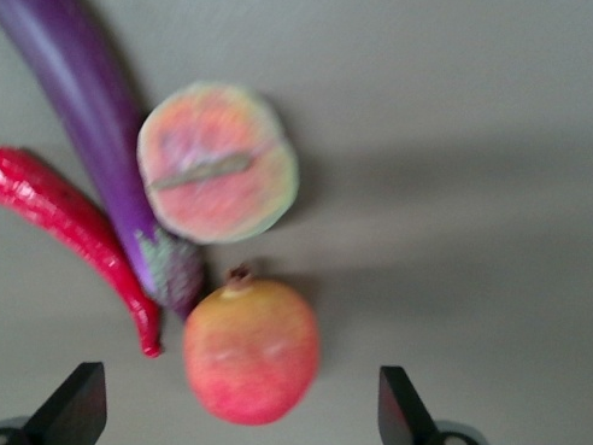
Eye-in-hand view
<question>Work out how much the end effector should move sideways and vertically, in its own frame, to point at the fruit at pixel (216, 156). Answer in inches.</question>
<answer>0.6 in to the left; 3.0 in up</answer>
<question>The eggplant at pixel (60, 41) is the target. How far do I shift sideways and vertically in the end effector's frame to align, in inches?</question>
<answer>3.8 in to the left; 5.3 in up</answer>
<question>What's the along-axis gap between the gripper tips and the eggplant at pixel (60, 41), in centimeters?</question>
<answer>around 8.4 cm</answer>
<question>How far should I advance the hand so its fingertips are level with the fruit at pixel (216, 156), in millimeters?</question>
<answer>around 55 mm</answer>
